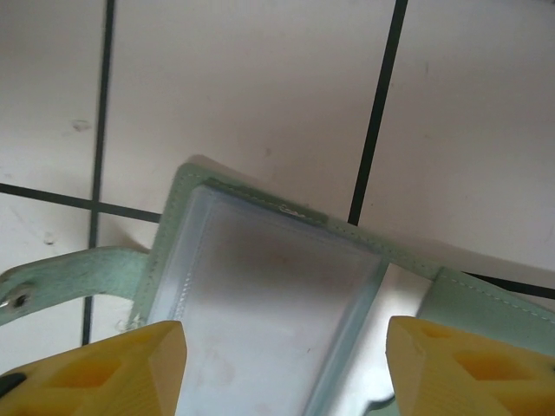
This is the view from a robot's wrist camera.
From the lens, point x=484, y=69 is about 4.5 inches away.
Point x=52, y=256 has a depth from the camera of 5.5 inches.
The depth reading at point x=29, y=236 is 5.5 inches.
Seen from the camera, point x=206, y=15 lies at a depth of 4.7 inches.
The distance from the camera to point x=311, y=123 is 4.8 inches.
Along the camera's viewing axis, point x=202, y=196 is 4.8 inches out.
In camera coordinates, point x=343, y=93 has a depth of 4.7 inches.
